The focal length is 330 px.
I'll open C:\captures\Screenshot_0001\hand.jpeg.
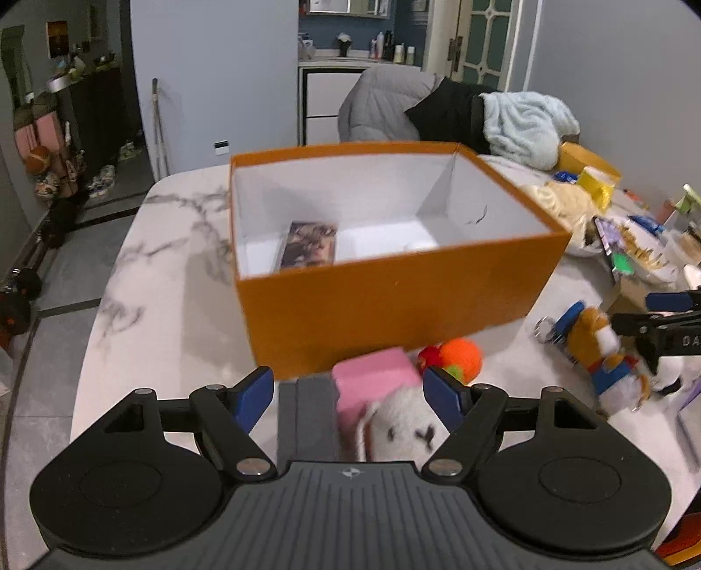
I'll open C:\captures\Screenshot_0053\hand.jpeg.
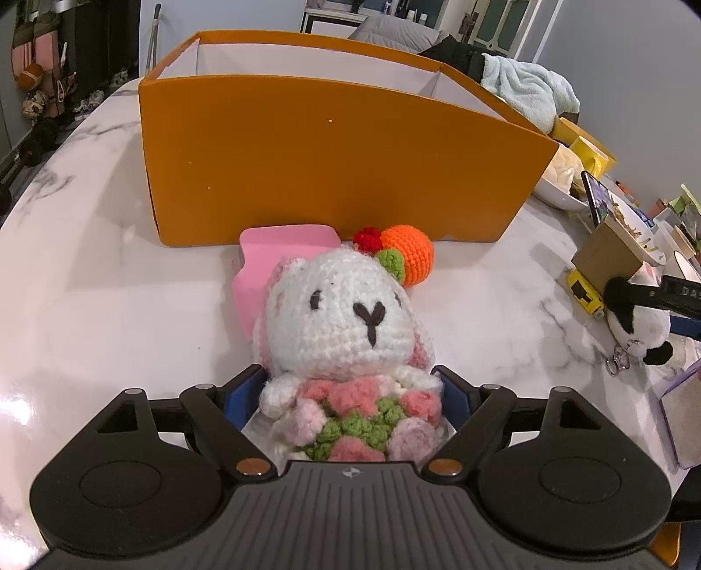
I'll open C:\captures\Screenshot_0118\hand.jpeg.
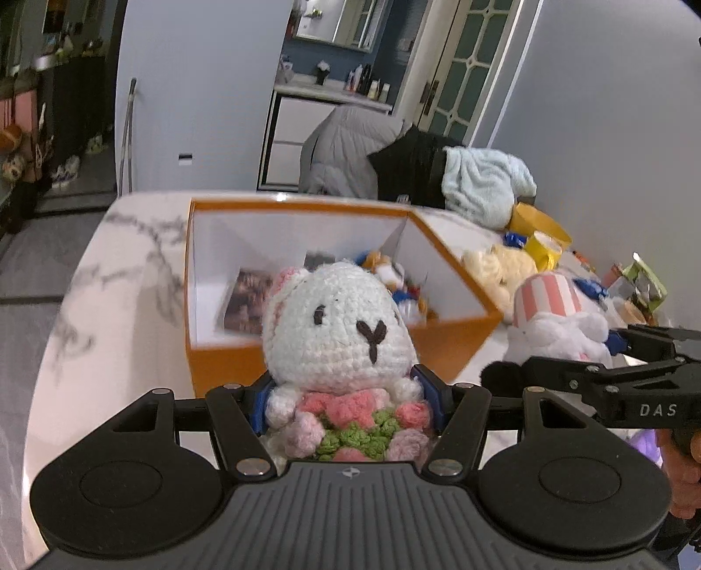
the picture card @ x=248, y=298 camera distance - 362 millimetres
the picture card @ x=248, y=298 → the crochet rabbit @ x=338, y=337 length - 278 millimetres
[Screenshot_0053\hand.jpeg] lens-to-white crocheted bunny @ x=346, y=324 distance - 109 millimetres
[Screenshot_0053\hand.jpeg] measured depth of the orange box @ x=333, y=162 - 182 millimetres
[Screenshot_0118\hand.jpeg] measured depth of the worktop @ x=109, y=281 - 350 millimetres
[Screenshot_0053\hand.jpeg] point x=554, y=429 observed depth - 66 millimetres
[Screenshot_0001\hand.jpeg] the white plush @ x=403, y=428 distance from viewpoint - 175 millimetres
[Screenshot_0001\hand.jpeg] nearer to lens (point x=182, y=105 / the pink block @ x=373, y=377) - the pink block @ x=373, y=377
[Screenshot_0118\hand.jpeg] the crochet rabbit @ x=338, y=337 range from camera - 108 millimetres
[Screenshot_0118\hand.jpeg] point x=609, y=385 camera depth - 125 millimetres
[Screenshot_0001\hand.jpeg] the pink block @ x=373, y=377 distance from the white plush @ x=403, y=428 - 78 millimetres
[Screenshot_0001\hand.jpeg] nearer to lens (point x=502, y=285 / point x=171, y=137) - point x=502, y=285
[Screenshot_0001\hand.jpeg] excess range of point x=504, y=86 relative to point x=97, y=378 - 863 millimetres
